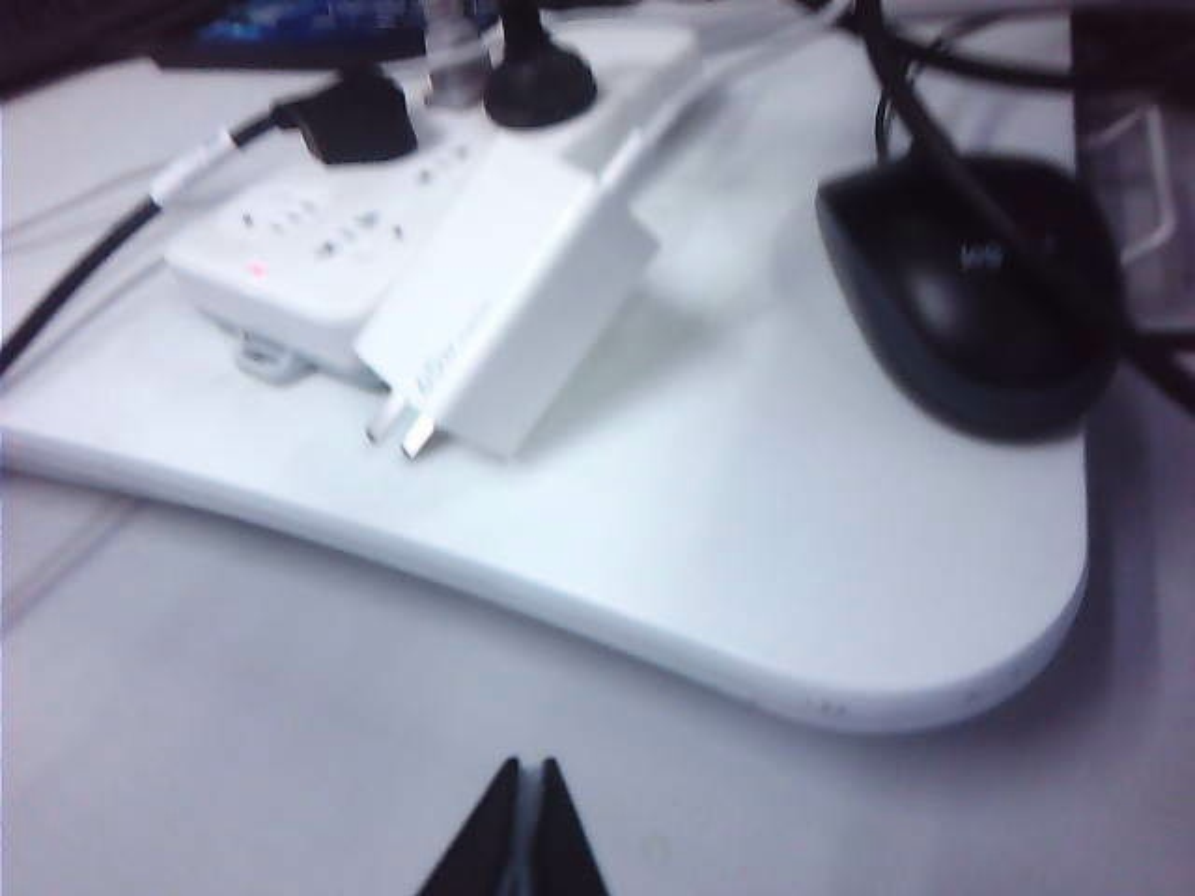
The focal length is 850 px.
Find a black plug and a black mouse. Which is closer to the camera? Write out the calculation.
Black plug: pixel (542, 84), depth: about 27.0 cm
Black mouse: pixel (960, 325), depth: about 18.8 cm
Comparison: 18.8 < 27.0
Answer: black mouse
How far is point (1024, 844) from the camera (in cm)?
19.3
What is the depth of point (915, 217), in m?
0.203
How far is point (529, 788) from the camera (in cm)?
8.7
